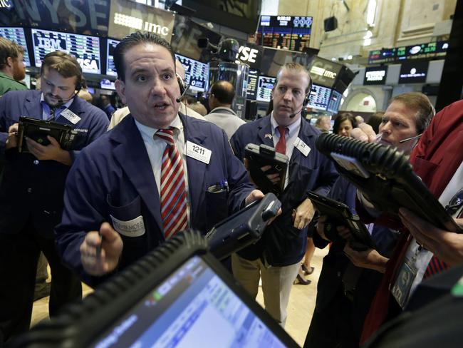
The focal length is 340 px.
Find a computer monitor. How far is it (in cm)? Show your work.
Position in the image: (69, 46)
Edge pixels: (32, 38), (99, 56)
Size in pixels = sqrt((99 - 32)^2 + (56 - 38)^2) = 69 px
Real size: about 75.1 cm
Distance = focal length * real size / size in pixels = 340 * 75.1 / 69 = 370.1 cm
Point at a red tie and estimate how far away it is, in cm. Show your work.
Position in the image: (173, 187)
Edge pixels: (169, 130), (174, 232)
Size in pixels = sqrt((174 - 169)^2 + (232 - 130)^2) = 102 px
Real size: about 32.6 cm
Distance = focal length * real size / size in pixels = 340 * 32.6 / 102 = 108.7 cm
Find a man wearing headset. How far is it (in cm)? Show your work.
Position in the image: (294, 195)
Edge pixels: (273, 315), (296, 65)
Size in pixels = sqrt((296 - 273)^2 + (315 - 65)^2) = 251 px
Real size: about 120.2 cm
Distance = focal length * real size / size in pixels = 340 * 120.2 / 251 = 162.8 cm
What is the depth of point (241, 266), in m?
1.732
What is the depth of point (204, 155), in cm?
116.2
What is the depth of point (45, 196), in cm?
148.5
